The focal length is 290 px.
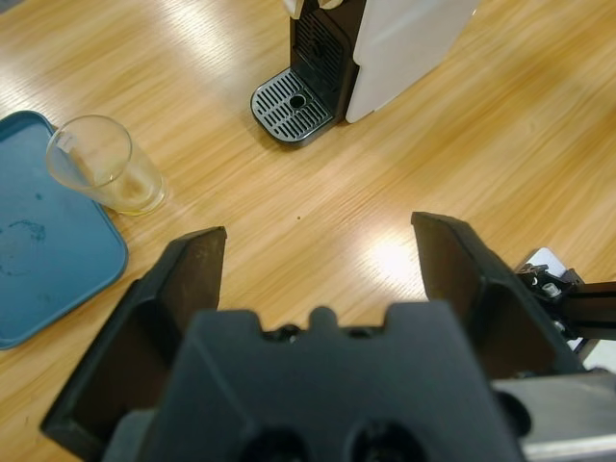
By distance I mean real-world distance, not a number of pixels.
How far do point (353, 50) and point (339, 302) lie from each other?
246mm

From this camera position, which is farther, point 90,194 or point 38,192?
point 38,192

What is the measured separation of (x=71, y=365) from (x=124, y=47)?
38.3 cm

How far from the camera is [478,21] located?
422 millimetres

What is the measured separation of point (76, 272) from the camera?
0.303 m

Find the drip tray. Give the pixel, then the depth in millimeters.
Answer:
(288,106), 338 millimeters

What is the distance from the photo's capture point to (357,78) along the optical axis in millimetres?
290

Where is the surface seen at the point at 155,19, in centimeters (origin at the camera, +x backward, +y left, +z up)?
(-37.1, 21.0, 30.4)

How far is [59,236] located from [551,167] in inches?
24.09

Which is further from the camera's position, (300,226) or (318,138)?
(318,138)

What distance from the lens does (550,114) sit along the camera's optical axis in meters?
0.401

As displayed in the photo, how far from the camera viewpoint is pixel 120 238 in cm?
30.9

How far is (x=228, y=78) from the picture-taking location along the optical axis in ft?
1.195

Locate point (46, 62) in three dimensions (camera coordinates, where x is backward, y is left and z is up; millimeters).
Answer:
(-346, 339, 238)

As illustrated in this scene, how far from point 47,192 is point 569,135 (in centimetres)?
67.4

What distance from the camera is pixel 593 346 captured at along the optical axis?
1.087 feet

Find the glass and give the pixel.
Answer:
(106,165)

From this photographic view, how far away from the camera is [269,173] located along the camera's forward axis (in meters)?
0.346

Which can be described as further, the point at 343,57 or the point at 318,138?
the point at 318,138
